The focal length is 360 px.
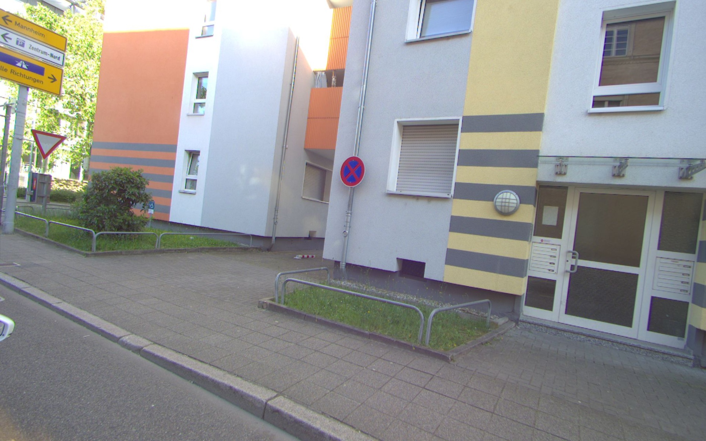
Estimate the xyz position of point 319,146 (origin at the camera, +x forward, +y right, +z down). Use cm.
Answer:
(1297, -124, -291)

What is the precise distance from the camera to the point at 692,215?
5070 mm

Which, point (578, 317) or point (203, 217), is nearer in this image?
point (578, 317)

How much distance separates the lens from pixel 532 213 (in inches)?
223

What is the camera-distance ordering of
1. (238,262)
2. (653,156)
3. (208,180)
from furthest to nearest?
(208,180) > (238,262) > (653,156)

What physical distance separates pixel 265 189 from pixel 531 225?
8533mm

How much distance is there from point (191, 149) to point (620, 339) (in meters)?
13.5

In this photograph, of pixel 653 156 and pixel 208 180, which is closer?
pixel 653 156

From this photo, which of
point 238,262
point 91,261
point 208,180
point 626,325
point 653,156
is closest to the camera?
point 653,156

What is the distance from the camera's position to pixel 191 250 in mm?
9909

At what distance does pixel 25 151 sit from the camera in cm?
2930

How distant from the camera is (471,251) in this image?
20.1 feet

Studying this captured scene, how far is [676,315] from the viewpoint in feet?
16.9

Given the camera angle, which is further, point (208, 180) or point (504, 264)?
point (208, 180)

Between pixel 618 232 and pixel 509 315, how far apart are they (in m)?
3.31

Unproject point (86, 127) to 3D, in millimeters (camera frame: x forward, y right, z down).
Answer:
(35503, -26179, -9684)

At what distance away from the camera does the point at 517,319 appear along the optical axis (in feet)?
19.2

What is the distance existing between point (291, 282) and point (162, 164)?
31.5 ft

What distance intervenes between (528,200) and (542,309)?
1734 mm

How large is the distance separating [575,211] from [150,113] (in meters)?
15.0

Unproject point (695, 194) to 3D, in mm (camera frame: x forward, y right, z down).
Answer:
(5182, 4869, -487)

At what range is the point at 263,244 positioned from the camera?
12.1 meters

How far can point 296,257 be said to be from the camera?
11914 millimetres
